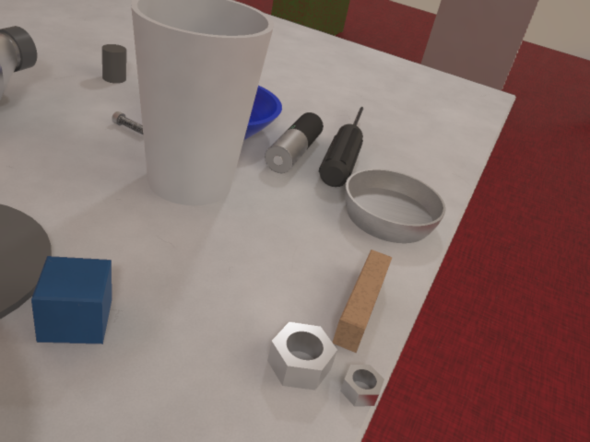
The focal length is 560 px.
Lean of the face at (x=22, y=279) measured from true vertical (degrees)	90
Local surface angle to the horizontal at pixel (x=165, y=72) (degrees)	84
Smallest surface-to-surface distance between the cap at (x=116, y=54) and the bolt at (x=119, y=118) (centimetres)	6.9
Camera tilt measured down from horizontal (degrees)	34
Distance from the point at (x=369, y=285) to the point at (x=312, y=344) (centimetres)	4.5
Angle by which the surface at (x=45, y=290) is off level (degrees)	0
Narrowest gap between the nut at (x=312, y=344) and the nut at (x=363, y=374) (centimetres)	0.8
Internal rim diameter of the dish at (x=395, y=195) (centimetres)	6.3
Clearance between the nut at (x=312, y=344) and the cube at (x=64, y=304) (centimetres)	7.3
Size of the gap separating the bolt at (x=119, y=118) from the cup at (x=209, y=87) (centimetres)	3.5
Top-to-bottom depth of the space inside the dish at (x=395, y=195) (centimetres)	1.3
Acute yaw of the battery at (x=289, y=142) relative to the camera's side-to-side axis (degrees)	69
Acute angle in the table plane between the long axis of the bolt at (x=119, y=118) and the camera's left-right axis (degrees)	31
